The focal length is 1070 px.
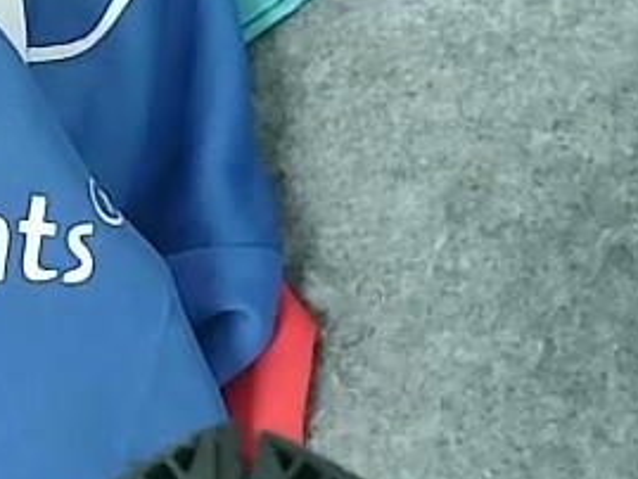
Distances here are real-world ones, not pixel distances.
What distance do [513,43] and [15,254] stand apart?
6.40 inches

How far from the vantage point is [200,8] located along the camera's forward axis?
0.967ft

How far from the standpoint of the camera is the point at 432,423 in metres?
0.29

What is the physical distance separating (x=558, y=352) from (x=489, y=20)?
0.10 m

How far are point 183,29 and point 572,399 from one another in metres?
0.14

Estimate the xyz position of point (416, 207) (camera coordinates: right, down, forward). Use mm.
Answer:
(28, -9, 306)

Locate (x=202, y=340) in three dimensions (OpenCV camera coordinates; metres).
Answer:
(-0.030, 0.026, 0.271)

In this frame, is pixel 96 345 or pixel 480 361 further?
pixel 480 361

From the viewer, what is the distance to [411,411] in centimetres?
29.2

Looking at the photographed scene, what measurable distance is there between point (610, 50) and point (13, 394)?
190mm

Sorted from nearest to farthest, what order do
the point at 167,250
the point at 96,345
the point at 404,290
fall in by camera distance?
the point at 96,345, the point at 167,250, the point at 404,290

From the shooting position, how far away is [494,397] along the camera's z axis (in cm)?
29.0

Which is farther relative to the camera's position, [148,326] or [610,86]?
[610,86]

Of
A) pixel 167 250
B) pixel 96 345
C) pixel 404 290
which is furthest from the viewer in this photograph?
pixel 404 290

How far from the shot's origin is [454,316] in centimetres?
29.7

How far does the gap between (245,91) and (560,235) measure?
0.10 meters

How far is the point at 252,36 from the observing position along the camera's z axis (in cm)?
32.2

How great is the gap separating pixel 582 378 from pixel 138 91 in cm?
13.9

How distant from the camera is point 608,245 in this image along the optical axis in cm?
29.6

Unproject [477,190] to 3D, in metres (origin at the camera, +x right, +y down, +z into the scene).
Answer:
(0.045, -0.014, 0.305)

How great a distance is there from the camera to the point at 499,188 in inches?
11.98

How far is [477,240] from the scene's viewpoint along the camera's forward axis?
301mm
